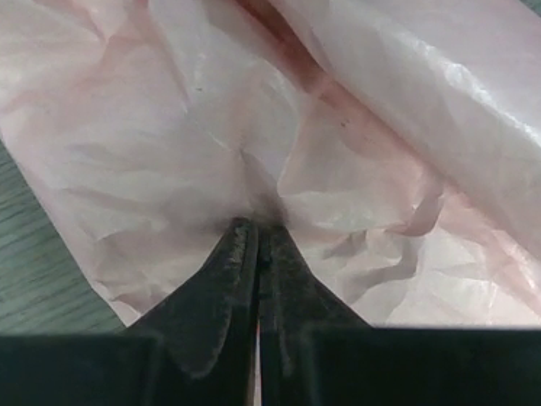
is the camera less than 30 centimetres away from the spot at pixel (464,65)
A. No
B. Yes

B

